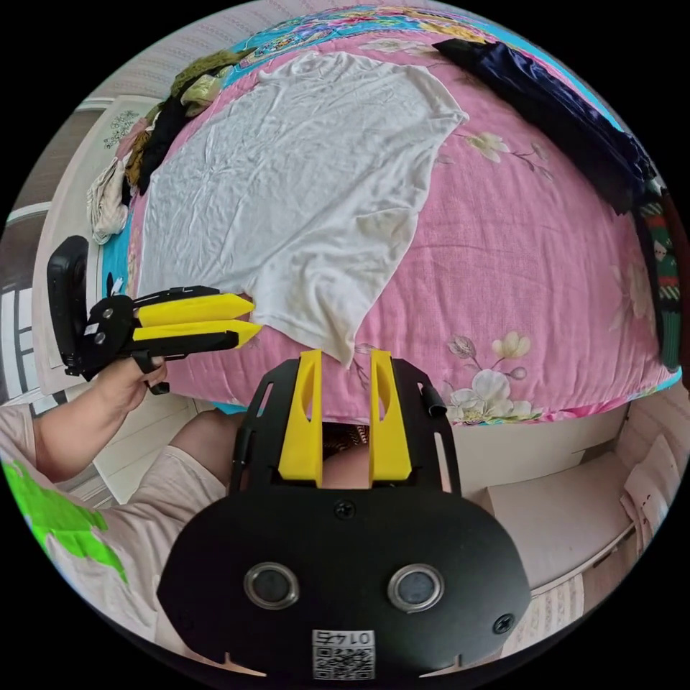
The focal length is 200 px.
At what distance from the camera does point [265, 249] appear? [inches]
9.2 inches

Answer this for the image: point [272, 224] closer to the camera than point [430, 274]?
nope

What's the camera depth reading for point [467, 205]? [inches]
6.1 inches

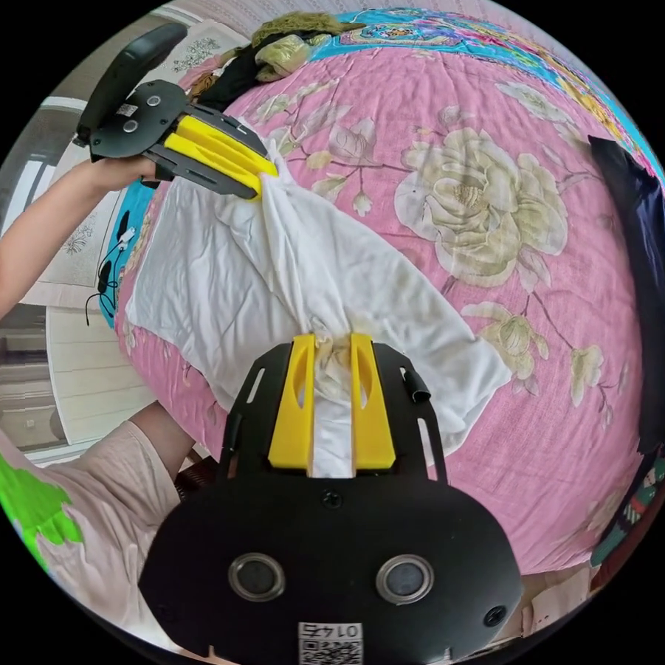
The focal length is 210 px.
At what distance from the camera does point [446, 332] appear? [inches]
6.0 inches

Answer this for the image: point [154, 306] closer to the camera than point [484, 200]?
nope

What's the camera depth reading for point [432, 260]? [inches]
6.6 inches

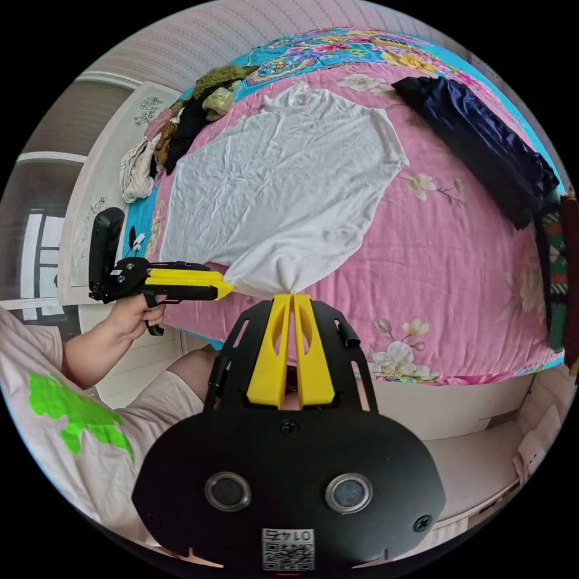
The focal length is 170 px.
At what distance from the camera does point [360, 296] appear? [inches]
10.8 inches

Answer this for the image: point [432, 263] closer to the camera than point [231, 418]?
nope

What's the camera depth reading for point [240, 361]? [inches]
2.8 inches

